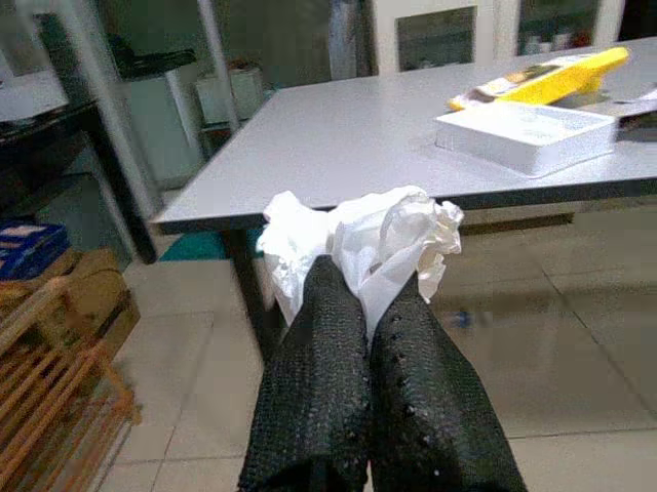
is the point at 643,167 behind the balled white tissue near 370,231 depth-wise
Yes
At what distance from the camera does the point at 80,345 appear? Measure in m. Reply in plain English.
In camera coordinates, the point at 80,345 has a depth of 1.067 m.
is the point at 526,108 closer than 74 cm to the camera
Yes
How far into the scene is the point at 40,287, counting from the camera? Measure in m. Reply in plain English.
The range from the camera to the point at 40,287 is 0.859 m.
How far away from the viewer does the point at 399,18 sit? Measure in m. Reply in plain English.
Relative to the camera, the point at 399,18 sits at a depth of 1.250 m.
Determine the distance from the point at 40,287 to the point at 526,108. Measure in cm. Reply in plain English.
The distance separating the point at 40,287 and the point at 526,108 is roughly 94.2 cm.
